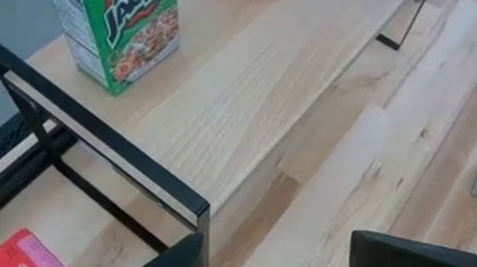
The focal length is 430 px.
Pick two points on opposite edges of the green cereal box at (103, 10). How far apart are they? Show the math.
True size ≈ 8.0 cm
Edge pixels: (57, 14), (176, 6)
Apparent size = sqrt((176 - 57)^2 + (14 - 6)^2) = 119 px
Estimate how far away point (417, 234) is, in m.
0.458
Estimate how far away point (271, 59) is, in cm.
35.6
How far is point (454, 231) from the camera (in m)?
0.464
